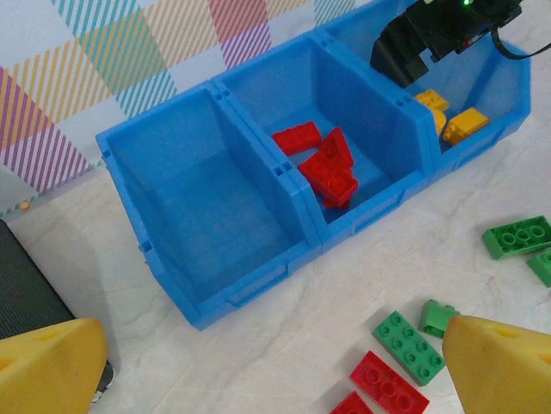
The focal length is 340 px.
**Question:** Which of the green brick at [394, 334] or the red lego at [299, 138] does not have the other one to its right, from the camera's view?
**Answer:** the green brick

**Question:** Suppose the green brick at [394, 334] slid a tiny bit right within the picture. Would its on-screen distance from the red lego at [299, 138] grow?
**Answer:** yes

